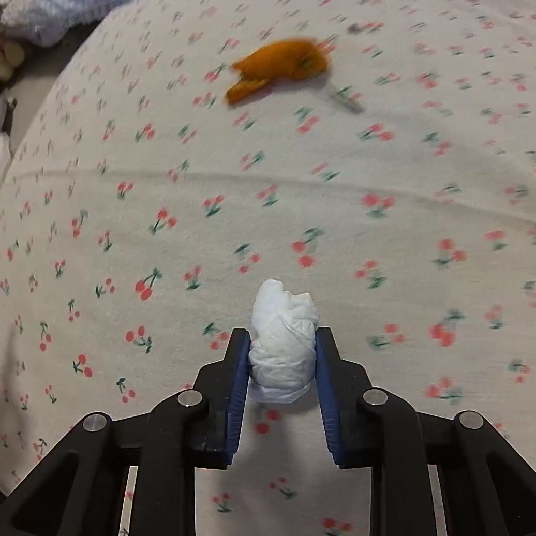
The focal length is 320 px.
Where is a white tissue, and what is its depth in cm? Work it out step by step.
Pixel: (284, 321)
Endpoints: (252, 339), (314, 344)
Apparent size = √((314 - 252)² + (344 - 339)²) = 62 px
Actual size ≈ 2.2 cm
Depth = focal length × actual size / apparent size = 320 × 2.2 / 62 = 11.4 cm
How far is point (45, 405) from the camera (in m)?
0.15
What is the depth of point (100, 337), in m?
0.16
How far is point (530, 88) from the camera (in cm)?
16.3
